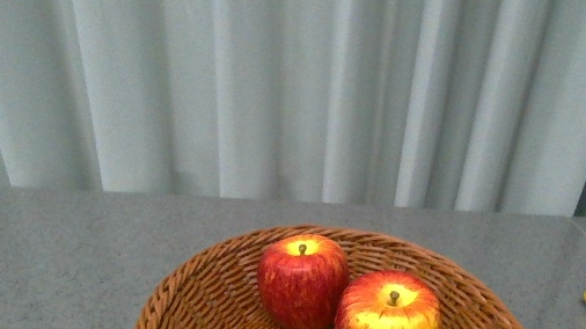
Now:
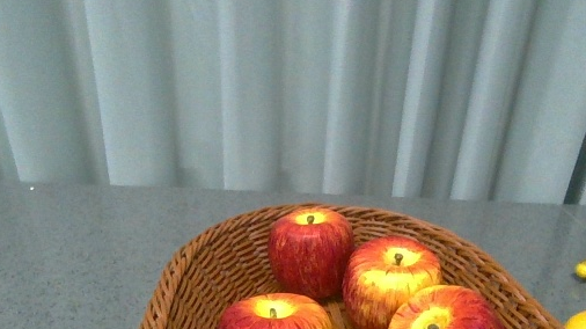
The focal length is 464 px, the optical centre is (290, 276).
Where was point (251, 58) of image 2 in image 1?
[248, 61]
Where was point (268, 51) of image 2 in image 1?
[265, 54]
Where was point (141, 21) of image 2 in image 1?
[133, 22]
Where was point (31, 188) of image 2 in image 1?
[22, 194]
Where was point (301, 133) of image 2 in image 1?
[301, 139]
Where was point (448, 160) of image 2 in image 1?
[454, 168]
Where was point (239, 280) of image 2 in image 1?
[227, 310]
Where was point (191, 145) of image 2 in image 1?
[187, 149]
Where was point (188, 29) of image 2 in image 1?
[182, 29]
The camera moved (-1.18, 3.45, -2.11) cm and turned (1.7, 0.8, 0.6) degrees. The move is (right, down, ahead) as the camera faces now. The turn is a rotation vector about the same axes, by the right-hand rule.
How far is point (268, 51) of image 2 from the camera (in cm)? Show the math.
Match in image 1: (265, 54)
Lens distortion: small
With the camera's turn undone = (265, 54) rotated by (-1.7, -0.8, -0.6) degrees = (257, 71)
Shift in y = 71 − 51 = 20 px
Pixels from centre = 71 − 276 = -205 px
Depth = (focal length × move down − pixels from centre × move ahead) ÷ shift = (464 × 3.45 − (-205) × (-2.11)) ÷ 20 = (1600.8 − 432.55) ÷ 20 = 1168.25 ÷ 20 = 58.4 cm
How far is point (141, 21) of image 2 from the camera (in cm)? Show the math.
Match in image 1: (133, 22)
Lens distortion: small
With the camera's turn undone = (133, 22) rotated by (-1.7, -0.8, -0.6) degrees = (126, 40)
Shift in y = 40 − 21 = 19 px
Pixels from centre = 40 − 276 = -236 px
Depth = (focal length × move down − pixels from centre × move ahead) ÷ shift = (464 × 3.45 − (-236) × (-2.11)) ÷ 19 = (1600.8 − 497.96) ÷ 19 = 1102.84 ÷ 19 = 58.0 cm
